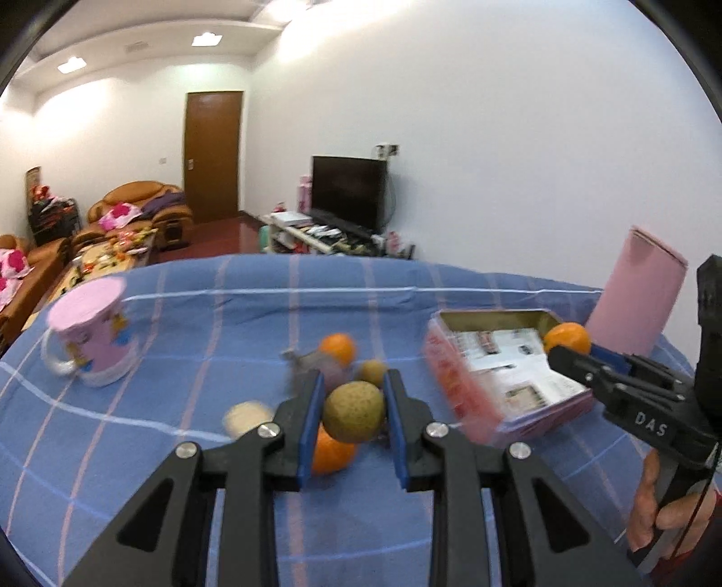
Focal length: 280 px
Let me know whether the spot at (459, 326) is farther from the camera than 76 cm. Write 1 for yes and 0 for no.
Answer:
0
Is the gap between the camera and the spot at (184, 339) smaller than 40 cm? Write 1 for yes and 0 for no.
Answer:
1
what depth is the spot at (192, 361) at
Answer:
Around 24.5 cm.
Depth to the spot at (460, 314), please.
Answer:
Around 29.7 cm.
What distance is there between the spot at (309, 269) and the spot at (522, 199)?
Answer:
Around 112.3 cm.
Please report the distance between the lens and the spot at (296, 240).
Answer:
Around 196.4 cm.
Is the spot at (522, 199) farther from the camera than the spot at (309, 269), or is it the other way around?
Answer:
The spot at (522, 199).
